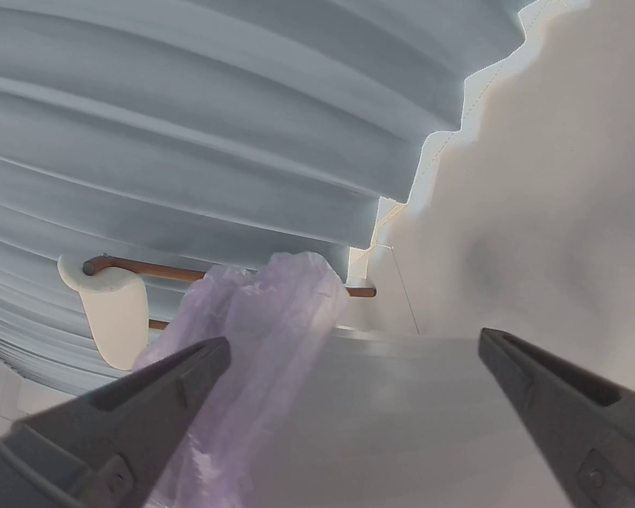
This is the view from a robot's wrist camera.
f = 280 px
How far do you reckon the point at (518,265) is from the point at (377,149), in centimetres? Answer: 38.7 centimeters.
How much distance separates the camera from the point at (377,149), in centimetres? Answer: 59.4 centimeters.
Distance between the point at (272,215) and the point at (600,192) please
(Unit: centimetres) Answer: 66.6 centimeters.
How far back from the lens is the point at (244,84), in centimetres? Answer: 47.7 centimeters.
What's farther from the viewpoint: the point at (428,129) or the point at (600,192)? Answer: The point at (428,129).
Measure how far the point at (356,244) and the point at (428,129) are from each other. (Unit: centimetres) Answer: 36.9 centimeters.
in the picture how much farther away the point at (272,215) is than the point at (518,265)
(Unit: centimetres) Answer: 29.7 centimeters.
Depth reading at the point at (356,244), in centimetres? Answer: 78.6 centimeters.
